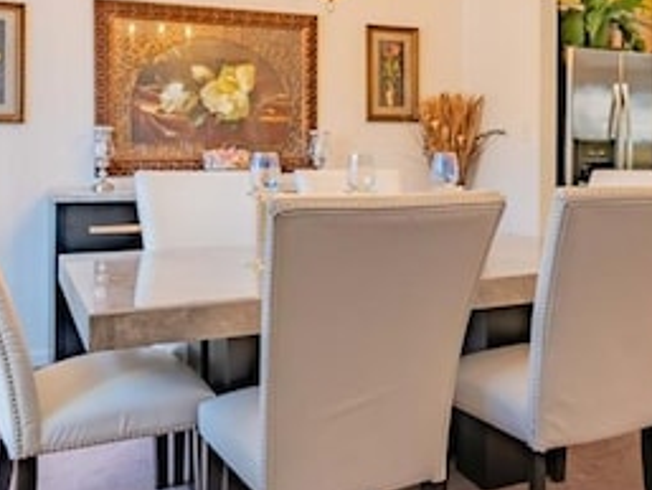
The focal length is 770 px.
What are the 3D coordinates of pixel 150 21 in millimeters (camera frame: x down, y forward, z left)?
(-1222, 4190, 936)

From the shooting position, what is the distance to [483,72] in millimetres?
4752

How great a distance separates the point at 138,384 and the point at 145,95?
248 centimetres

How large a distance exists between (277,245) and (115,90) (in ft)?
9.98

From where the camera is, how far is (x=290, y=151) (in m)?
4.54

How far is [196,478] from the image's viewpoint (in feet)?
7.89

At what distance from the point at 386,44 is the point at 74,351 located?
2.51 meters

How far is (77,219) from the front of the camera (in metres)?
3.84

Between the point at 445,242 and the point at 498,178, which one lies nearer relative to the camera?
the point at 445,242

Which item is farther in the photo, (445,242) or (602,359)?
(602,359)

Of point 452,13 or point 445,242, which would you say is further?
point 452,13

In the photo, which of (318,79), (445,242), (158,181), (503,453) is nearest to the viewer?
(445,242)

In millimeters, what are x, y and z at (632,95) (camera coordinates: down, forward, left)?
(-938, 4574, -1925)

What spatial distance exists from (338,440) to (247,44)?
3190 millimetres

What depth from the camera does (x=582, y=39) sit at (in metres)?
4.55

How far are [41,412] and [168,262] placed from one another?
2.28 ft

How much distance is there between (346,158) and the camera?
471 centimetres

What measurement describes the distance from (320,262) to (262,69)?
3164 mm

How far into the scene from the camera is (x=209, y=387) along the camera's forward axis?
2244mm

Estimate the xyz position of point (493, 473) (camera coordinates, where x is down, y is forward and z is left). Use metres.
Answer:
(0.74, 2.54, -0.56)

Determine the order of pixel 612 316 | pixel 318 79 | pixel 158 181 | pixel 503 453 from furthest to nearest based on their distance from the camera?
pixel 318 79, pixel 158 181, pixel 503 453, pixel 612 316

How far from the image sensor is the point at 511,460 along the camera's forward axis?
256 centimetres

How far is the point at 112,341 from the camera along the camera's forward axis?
1718 mm
